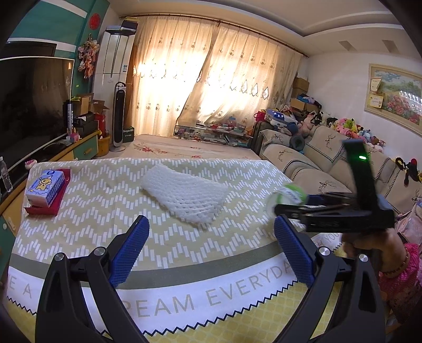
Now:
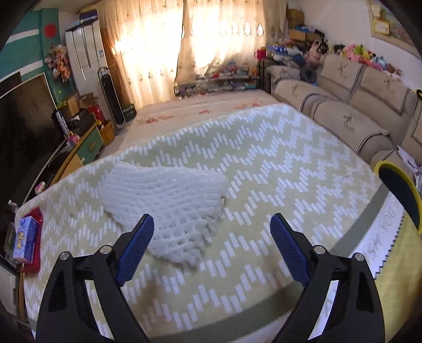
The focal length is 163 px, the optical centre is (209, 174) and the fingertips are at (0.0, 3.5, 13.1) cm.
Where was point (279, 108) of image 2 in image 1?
[264, 163]
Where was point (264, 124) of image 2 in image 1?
[251, 170]
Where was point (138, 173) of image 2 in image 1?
[173, 173]
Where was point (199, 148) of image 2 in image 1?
[209, 173]
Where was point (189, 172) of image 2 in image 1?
[207, 181]
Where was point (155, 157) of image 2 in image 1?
[182, 169]
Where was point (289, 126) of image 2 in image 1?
[267, 175]
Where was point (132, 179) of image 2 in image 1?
[168, 175]
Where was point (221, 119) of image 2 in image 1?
[225, 160]
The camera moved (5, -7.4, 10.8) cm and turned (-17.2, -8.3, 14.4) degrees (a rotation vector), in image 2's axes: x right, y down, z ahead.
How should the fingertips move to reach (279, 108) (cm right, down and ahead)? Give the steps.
Match in image 1: (264, 163)
Lens distortion: too large to triangulate
Depth by eye ≈ 27.1 cm
Right of the camera ≈ 13.4 cm
Down from the camera ≈ -12.4 cm
Offset = (right, down, depth) - fingertips = (13.4, -12.4, 27.1) - (0.0, 3.5, 13.1) = (13.4, -15.9, 14.0) cm
Between the fingers? no
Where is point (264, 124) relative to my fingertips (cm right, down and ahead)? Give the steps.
Match in image 1: (251, 170)
Lens distortion: too large to triangulate
Depth by eye ≈ 24.4 cm
Right of the camera ≈ 8.9 cm
Down from the camera ≈ -8.0 cm
Offset = (right, down, depth) - fingertips = (8.9, -8.0, 24.4) - (0.0, 3.5, 13.1) = (8.9, -11.5, 11.3) cm
Between the fingers? no
